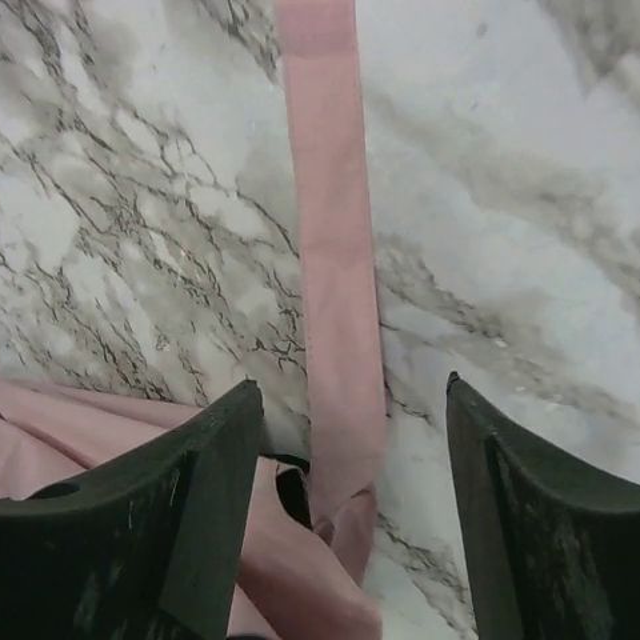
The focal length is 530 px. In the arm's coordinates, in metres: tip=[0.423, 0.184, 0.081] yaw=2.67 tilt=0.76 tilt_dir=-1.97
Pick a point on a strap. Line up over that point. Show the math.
Strap: pixel (316, 30)
Where the gripper would land: (372, 352)
Error right in the image: about -0.020 m
Error up in the image: about 0.126 m
Image right, in the arm's axes = (cos(yaw), sin(yaw)) = (cos(2.67), sin(2.67)) = (-0.891, 0.454)
Image up, in the arm's axes = (-sin(yaw), cos(yaw)) = (-0.454, -0.891)
Move = error right * image right + error up * image up = -0.020 * (-0.891, 0.454) + 0.126 * (-0.454, -0.891) = (-0.039, -0.121) m
New position = tip + move = (0.423, 0.184) + (-0.039, -0.121) = (0.384, 0.063) m
Distance to move = sqrt((-0.039)^2 + (-0.121)^2) = 0.127 m
Lined up before moving (within 0.02 m)? 0.127 >= 0.02, so no
